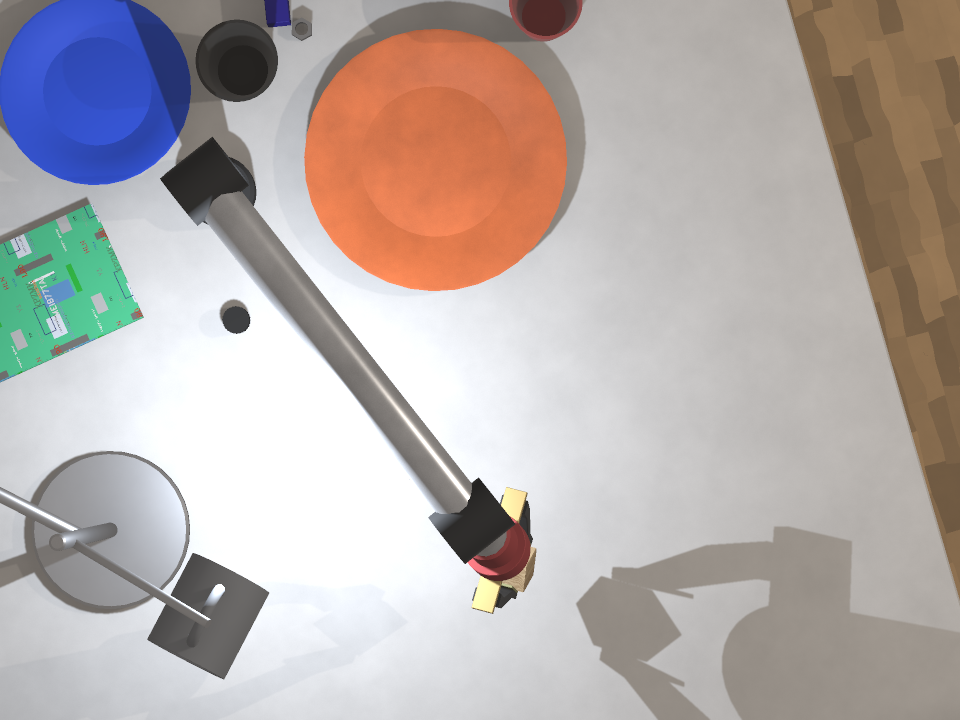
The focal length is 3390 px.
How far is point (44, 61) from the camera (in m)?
3.33
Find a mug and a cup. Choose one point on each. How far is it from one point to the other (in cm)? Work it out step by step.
Mug: pixel (216, 603), depth ~ 293.8 cm
Cup: pixel (236, 60), depth ~ 332.8 cm
Offset in the image plane ~ 50.5 cm
Depth offset = 332.8 - 293.8 = 39.0 cm
Distance = sqrt(offset in the image plane**2 + depth offset**2) = sqrt(50.5**2 + 39.0**2) = 63.8 cm
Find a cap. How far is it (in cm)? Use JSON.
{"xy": [236, 320], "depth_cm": 331.0}
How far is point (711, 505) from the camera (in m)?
3.32
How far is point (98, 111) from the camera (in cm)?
332.7
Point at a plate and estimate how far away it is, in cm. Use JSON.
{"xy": [95, 90], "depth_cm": 332.8}
